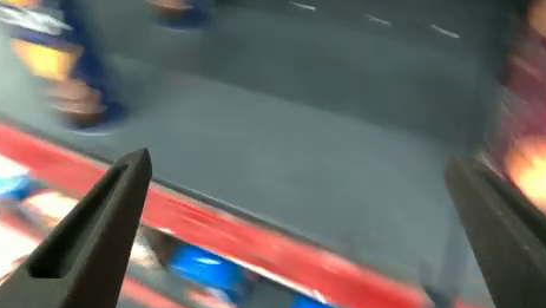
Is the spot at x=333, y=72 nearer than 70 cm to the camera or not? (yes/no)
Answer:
Yes.
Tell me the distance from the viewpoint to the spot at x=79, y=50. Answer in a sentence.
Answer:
Measured from the camera, the spot at x=79, y=50 is 33 cm away.
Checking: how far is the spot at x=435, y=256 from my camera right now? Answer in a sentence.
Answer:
Along the camera's viewing axis, the spot at x=435, y=256 is 27 cm out.
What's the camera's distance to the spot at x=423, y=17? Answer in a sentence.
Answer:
Looking through the camera, the spot at x=423, y=17 is about 46 cm away.
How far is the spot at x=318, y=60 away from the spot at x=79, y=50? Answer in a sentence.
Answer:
In the real scene, the spot at x=318, y=60 and the spot at x=79, y=50 are separated by 23 cm, point to point.
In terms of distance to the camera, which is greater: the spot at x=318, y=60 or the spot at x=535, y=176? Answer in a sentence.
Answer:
From the camera's viewpoint, the farther of the spot at x=318, y=60 and the spot at x=535, y=176 is the spot at x=318, y=60.
